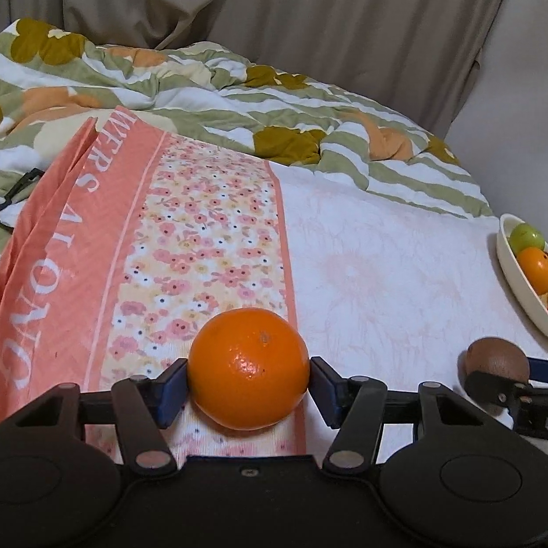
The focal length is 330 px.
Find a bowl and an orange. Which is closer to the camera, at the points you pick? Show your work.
Bowl: pixel (513, 275), depth ≈ 27.1 cm
Orange: pixel (247, 367), depth ≈ 12.6 cm
Comparison: 12.6 < 27.1
Answer: orange
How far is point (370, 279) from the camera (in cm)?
23.9
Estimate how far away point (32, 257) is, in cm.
16.9
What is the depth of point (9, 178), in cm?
44.9
